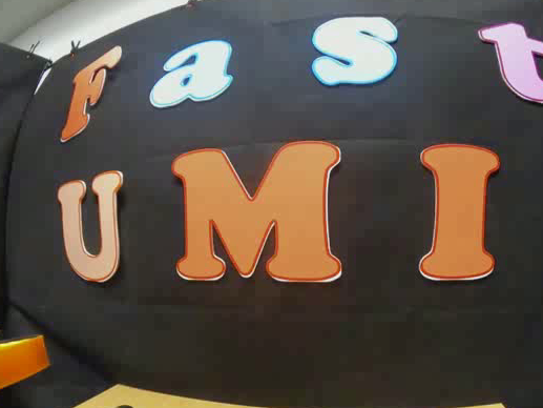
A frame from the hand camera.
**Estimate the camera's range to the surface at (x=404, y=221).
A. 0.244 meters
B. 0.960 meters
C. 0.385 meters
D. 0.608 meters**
D

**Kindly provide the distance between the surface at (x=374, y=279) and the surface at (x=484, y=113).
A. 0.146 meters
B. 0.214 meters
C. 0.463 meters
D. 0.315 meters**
C

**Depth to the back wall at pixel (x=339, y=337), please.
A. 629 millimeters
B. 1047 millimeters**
A

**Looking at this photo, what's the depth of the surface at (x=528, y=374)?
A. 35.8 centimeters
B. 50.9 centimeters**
B

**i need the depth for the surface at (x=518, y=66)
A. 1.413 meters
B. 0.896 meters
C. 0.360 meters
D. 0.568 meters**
D

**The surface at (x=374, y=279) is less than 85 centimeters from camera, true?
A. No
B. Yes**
B

